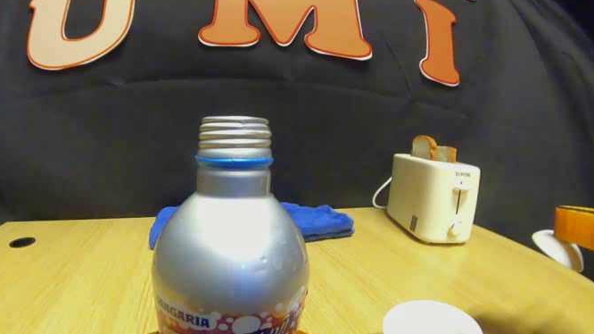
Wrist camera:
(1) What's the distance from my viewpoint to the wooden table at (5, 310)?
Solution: 13.5 cm
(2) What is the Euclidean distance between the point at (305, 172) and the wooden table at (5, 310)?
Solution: 54.9 cm
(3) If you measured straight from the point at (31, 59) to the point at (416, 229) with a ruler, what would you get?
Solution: 81.2 cm
